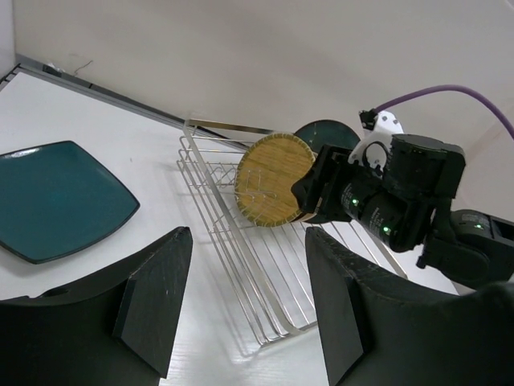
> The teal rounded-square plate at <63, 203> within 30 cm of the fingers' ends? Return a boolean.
False
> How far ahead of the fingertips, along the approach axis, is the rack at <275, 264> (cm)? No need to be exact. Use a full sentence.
Along the gripper's pointing direction, the rack lies ahead of the fingertips by 19 cm.
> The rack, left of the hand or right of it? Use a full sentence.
Horizontally, the rack is offset from the gripper to the right.
